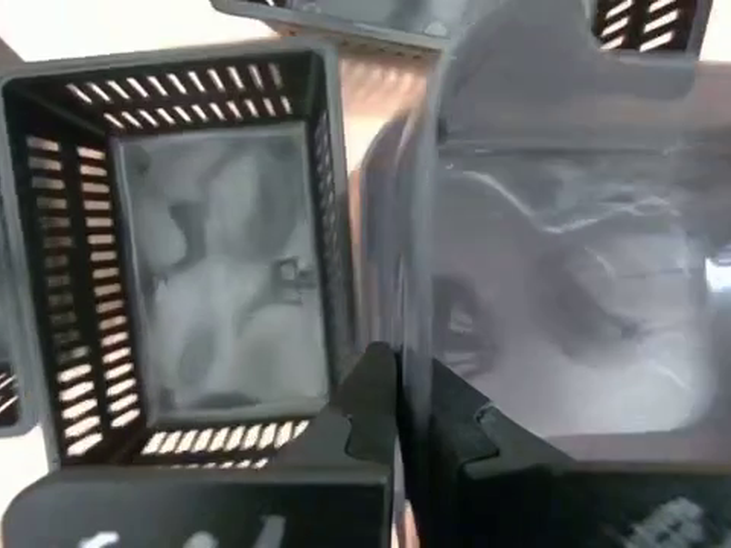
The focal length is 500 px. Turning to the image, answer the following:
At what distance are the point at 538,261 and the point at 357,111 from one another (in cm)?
9.7

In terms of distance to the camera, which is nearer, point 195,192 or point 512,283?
point 512,283

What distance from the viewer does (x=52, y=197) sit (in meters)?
0.172

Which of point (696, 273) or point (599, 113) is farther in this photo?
point (696, 273)

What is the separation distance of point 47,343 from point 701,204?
0.241 meters

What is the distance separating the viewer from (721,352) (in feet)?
0.647

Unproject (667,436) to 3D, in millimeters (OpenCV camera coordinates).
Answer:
(119, 64, 197)

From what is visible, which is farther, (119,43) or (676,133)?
(119,43)

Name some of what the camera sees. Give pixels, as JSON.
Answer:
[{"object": "grey basket", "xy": [410, 305]}]

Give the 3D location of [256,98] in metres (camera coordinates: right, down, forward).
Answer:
(-0.042, -0.067, 0.186)

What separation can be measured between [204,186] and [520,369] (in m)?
0.150

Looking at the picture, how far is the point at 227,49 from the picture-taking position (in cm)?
15.6

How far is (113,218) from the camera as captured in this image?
20.6 centimetres

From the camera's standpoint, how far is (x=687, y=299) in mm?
194

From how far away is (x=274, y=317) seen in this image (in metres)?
0.219

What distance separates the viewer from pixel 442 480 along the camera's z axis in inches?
2.69

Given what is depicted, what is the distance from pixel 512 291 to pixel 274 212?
0.340ft

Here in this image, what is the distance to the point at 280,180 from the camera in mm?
213
